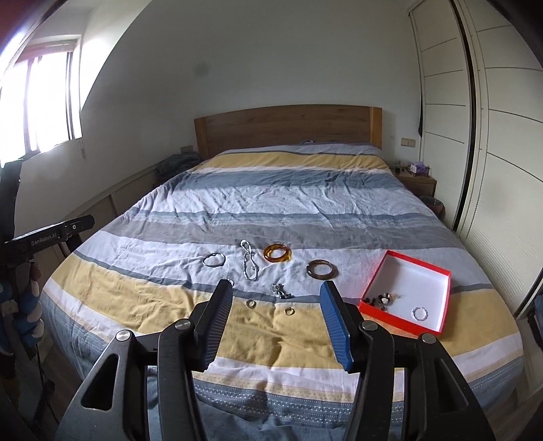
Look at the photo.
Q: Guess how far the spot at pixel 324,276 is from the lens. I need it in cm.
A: Maybe 51 centimetres.
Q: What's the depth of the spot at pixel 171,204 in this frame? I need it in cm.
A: Around 104 centimetres.
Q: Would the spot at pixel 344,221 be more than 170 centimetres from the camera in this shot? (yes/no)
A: No
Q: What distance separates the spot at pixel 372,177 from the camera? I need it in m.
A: The depth is 1.23 metres.
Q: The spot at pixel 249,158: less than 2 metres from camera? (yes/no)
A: Yes
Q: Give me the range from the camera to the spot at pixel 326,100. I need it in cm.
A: The spot at pixel 326,100 sits about 164 centimetres away.
